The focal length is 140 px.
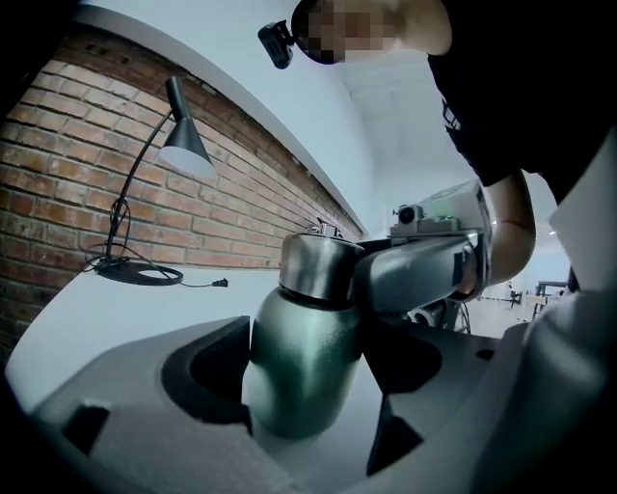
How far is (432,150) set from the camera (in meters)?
1.94

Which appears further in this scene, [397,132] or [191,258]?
[397,132]

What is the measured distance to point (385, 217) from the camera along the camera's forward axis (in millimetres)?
2676

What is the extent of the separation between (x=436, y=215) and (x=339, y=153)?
1.24 meters

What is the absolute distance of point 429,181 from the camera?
2.18 metres

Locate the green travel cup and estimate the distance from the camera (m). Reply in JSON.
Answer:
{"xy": [301, 352], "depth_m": 0.072}

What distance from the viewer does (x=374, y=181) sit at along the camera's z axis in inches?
112.97

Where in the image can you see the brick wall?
[58,145]

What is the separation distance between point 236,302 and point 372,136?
3.04 metres

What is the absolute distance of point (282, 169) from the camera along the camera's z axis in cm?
77.1

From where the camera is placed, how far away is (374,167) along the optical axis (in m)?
2.55

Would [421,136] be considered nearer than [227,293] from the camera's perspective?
No

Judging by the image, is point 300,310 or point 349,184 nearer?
point 300,310

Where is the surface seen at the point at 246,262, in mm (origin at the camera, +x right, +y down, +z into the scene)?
(-300, 74, 645)

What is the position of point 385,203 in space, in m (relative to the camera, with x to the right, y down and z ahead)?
(1.480, -0.878, 2.655)

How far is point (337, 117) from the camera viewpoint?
1000mm

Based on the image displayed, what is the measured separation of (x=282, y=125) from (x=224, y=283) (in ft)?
2.27

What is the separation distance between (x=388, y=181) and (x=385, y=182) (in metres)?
0.06

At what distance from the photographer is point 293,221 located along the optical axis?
0.91m
